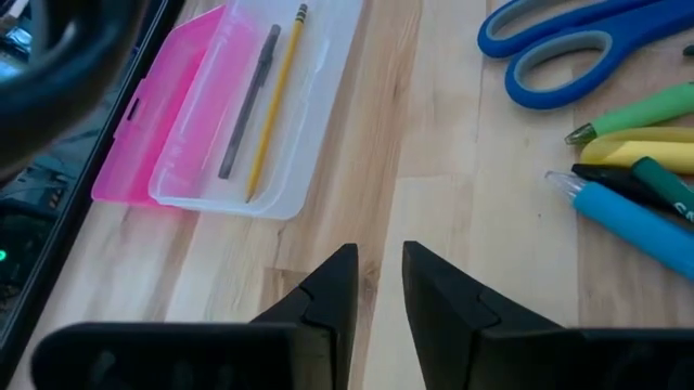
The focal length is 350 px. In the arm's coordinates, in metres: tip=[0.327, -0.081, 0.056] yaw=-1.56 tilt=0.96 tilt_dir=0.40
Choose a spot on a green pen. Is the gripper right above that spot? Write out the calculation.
Green pen: at (666, 104)
Going straight down, the gripper lands at: (442, 303)
Offset right in the picture ≈ 0.102 m
Offset up in the picture ≈ 0.061 m
Picture right, in the arm's axes = (cos(yaw), sin(yaw)) = (cos(-1.56), sin(-1.56)) = (0.011, -1.000)
Picture up, in the arm's axes = (-sin(yaw), cos(yaw)) = (1.000, 0.011)
Move = offset right · picture right + offset up · picture up = 0.102 · (0.011, -1.000) + 0.061 · (1.000, 0.011) = (0.062, -0.101) m
New position = tip + move = (0.327, -0.081) + (0.062, -0.101) = (0.389, -0.182) m
Length of the move = √(0.062² + (-0.101)²) = 0.119 m
Lined up (within 0.02 m)? 0.119 ≥ 0.02, so no
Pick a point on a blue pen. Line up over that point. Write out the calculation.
Blue pen: at (652, 233)
Going straight down, the gripper lands at: (442, 303)
Offset right in the picture ≈ 0.080 m
Offset up in the picture ≈ 0.011 m
Picture right, in the arm's axes = (cos(yaw), sin(yaw)) = (cos(-1.56), sin(-1.56)) = (0.011, -1.000)
Picture up, in the arm's axes = (-sin(yaw), cos(yaw)) = (1.000, 0.011)
Move = offset right · picture right + offset up · picture up = 0.080 · (0.011, -1.000) + 0.011 · (1.000, 0.011) = (0.012, -0.080) m
New position = tip + move = (0.327, -0.081) + (0.012, -0.080) = (0.339, -0.161) m
Length of the move = √(0.012² + (-0.080)²) = 0.081 m
Lined up before moving (within 0.02 m)? 0.081 ≥ 0.02, so no
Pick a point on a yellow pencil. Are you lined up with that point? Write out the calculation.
Yellow pencil: at (258, 161)
Going straight down, the gripper lands at: (442, 303)
Offset right in the picture ≈ -0.121 m
Offset up in the picture ≈ 0.115 m
Picture right, in the arm's axes = (cos(yaw), sin(yaw)) = (cos(-1.56), sin(-1.56)) = (0.011, -1.000)
Picture up, in the arm's axes = (-sin(yaw), cos(yaw)) = (1.000, 0.011)
Move = offset right · picture right + offset up · picture up = -0.121 · (0.011, -1.000) + 0.115 · (1.000, 0.011) = (0.114, 0.122) m
New position = tip + move = (0.327, -0.081) + (0.114, 0.122) = (0.441, 0.041) m
Length of the move = √(0.114² + 0.122²) = 0.167 m
Lined up (within 0.02 m)? 0.167 ≥ 0.02, so no
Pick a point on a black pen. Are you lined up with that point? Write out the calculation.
Black pen: at (264, 66)
Going straight down, the gripper lands at: (442, 303)
Offset right in the picture ≈ -0.127 m
Offset up in the picture ≈ 0.217 m
Picture right, in the arm's axes = (cos(yaw), sin(yaw)) = (cos(-1.56), sin(-1.56)) = (0.011, -1.000)
Picture up, in the arm's axes = (-sin(yaw), cos(yaw)) = (1.000, 0.011)
Move = offset right · picture right + offset up · picture up = -0.127 · (0.011, -1.000) + 0.217 · (1.000, 0.011) = (0.216, 0.129) m
New position = tip + move = (0.327, -0.081) + (0.216, 0.129) = (0.543, 0.048) m
Length of the move = √(0.216² + 0.129²) = 0.252 m
Lined up (within 0.02 m)? 0.252 ≥ 0.02, so no
